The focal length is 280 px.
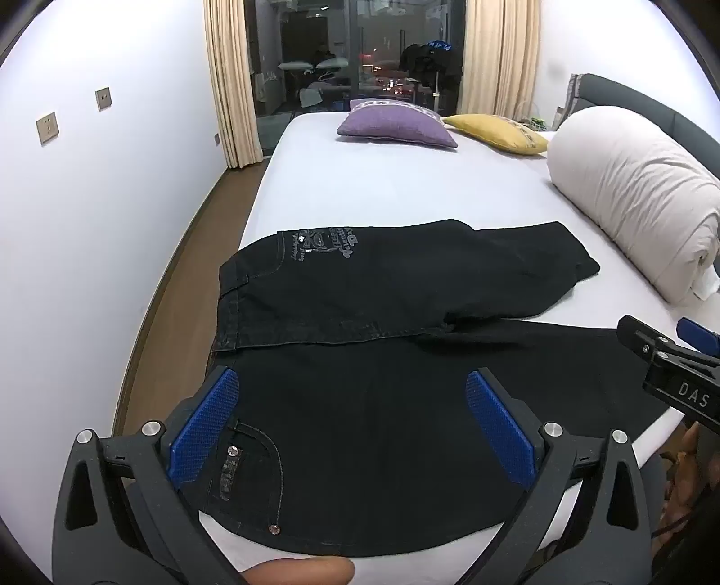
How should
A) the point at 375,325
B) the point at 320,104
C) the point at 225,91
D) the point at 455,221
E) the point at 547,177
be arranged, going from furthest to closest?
the point at 320,104 → the point at 225,91 → the point at 547,177 → the point at 455,221 → the point at 375,325

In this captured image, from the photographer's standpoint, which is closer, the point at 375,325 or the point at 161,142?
the point at 375,325

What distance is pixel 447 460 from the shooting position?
0.236 metres

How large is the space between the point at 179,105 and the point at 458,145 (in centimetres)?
152.2

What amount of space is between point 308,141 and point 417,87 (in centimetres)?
192.0

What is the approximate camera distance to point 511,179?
72.9 centimetres

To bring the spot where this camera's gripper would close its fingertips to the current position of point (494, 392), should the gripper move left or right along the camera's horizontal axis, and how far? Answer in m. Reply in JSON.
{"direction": "right", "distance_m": 0.053}

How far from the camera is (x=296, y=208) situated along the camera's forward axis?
0.556 meters

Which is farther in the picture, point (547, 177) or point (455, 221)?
point (547, 177)

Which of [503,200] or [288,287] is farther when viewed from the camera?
[503,200]

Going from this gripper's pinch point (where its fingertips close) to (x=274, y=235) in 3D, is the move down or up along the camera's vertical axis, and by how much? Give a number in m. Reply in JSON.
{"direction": "up", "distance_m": 0.134}

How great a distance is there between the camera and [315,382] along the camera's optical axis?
29.3 cm

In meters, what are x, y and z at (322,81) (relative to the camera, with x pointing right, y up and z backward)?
(-0.399, 2.509, -2.583)

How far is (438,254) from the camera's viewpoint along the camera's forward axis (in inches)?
16.78

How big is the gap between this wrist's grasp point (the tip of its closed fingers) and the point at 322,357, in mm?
190

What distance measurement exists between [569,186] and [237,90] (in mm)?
2149

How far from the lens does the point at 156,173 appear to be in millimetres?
1046

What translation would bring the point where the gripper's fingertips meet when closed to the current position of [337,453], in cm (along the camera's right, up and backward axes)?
(-1.8, -12.3, -11.3)

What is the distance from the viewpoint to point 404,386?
0.958ft

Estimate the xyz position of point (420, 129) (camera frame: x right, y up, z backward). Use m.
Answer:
(0.224, 0.574, -0.838)

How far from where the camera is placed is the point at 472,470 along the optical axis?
22.5 cm

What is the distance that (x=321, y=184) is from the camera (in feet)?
2.077

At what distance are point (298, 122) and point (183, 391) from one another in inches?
50.29

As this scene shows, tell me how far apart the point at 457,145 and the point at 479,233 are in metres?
0.588

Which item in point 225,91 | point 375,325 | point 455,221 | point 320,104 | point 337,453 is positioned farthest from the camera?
point 320,104

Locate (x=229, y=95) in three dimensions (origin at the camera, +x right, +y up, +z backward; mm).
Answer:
(-944, 1478, -1523)

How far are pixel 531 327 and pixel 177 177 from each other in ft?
5.612
